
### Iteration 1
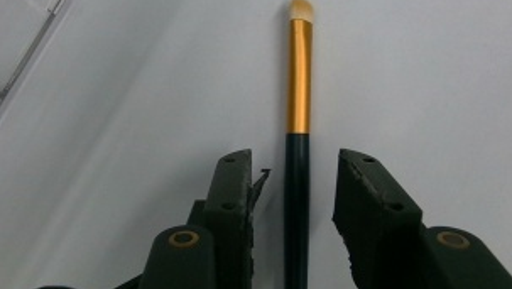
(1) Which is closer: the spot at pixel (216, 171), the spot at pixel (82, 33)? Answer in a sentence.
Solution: Pretty sure it's the spot at pixel (216, 171).
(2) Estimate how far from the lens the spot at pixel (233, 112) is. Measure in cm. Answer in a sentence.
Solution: It's roughly 12.5 centimeters from the lens.

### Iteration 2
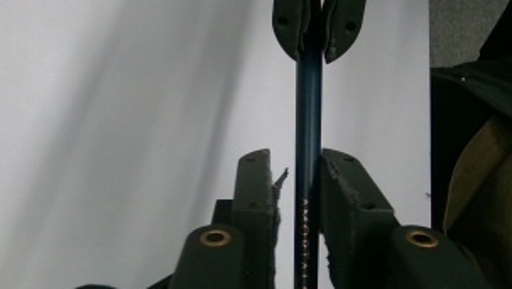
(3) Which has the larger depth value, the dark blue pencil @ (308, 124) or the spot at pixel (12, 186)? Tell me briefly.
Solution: Looks like the spot at pixel (12, 186).
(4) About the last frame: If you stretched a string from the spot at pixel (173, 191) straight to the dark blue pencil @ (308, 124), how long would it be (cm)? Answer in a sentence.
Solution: That's roughly 11.8 centimeters.

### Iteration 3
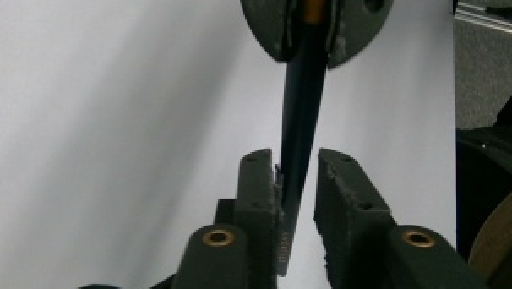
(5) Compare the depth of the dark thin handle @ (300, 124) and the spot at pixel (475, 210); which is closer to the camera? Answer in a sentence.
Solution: Pretty sure it's the dark thin handle @ (300, 124).
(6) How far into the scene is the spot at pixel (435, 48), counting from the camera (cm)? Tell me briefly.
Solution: Somewhere near 26.1 centimeters.
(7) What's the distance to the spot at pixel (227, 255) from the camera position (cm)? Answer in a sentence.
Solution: It's about 6.6 centimeters away.
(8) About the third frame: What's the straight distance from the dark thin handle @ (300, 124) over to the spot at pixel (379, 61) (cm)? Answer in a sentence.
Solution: My estimate is 17.1 centimeters.
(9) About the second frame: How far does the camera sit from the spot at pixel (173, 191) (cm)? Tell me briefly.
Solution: 19.6 centimeters.
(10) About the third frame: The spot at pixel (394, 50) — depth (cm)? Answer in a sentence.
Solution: It's roughly 25.7 centimeters from the lens.
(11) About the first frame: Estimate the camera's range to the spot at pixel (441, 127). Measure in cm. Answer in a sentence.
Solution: That's 12.8 centimeters.
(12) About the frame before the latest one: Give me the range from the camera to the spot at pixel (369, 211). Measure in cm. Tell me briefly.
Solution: 7.3 centimeters from the camera.
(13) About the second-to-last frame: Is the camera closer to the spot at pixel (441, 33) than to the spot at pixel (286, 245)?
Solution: no
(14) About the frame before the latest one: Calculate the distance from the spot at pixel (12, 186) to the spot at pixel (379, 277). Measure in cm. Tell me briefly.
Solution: Close to 19.2 centimeters.
